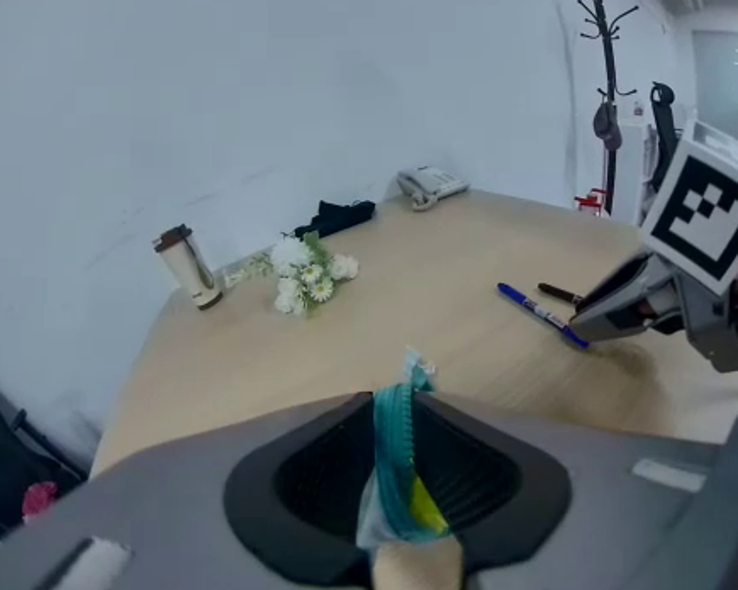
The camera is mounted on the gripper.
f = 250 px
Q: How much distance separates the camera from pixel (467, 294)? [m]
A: Estimated at 0.344 meters.
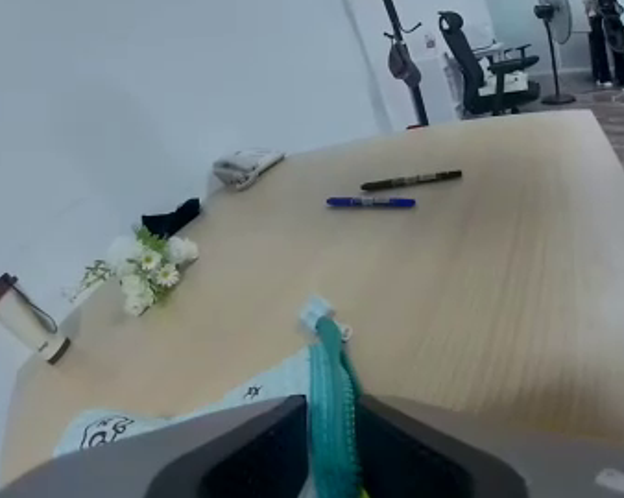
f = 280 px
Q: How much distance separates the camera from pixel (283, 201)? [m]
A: Estimated at 0.529 meters.
